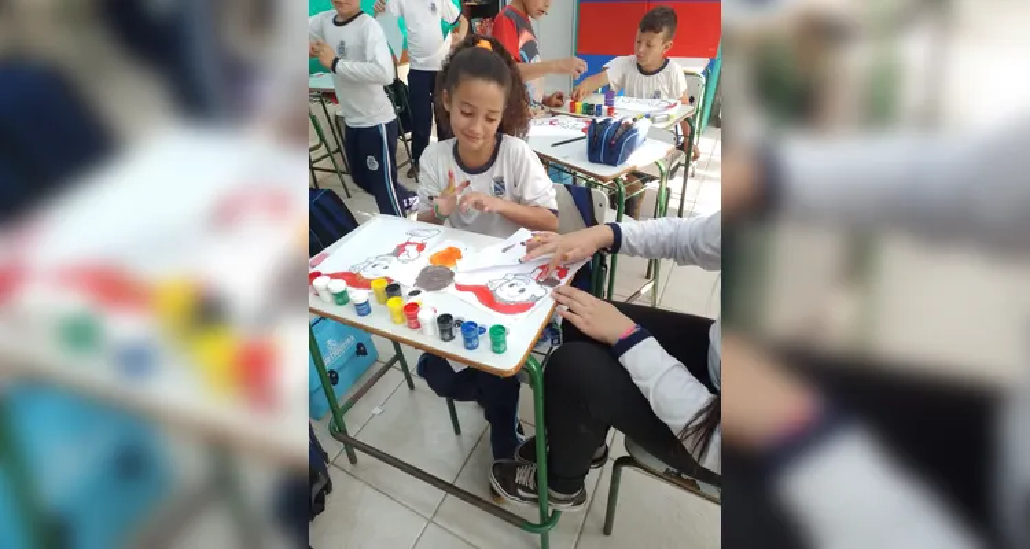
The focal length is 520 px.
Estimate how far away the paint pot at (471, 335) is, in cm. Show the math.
Opposite edges: (468, 320), (472, 350)
Physical size ≈ 5.6 cm
Size in the image = √((472 − 468)² + (350 − 320)²) = 30 px
Depth = focal length × physical size / size in the image = 520 × 5.6 / 30 = 97.1 cm
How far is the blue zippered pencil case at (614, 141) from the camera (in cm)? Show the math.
Opposite edges: (586, 137), (646, 137)
Physical size ≈ 22.5 cm
Size in the image = 646 − 586 = 60 px
Depth = focal length × physical size / size in the image = 520 × 22.5 / 60 = 195.0 cm
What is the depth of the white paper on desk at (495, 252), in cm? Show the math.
Opposite edges: (457, 271), (531, 234)
Physical size ≈ 20.4 cm
Size in the image = √((531 − 457)² + (271 − 234)²) = 83 px
Depth = focal length × physical size / size in the image = 520 × 20.4 / 83 = 127.8 cm
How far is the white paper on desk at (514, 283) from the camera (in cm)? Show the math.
Opposite edges: (454, 285), (581, 268)
Physical size ≈ 28.1 cm
Size in the image = √((581 − 454)² + (285 − 268)²) = 128 px
Depth = focal length × physical size / size in the image = 520 × 28.1 / 128 = 114.2 cm
